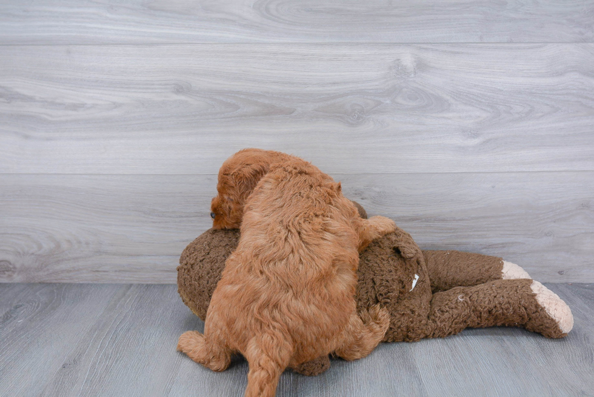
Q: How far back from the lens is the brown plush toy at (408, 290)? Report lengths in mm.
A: Roughly 800 millimeters.
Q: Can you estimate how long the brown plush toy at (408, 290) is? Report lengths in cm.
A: Roughly 55.0 centimeters.
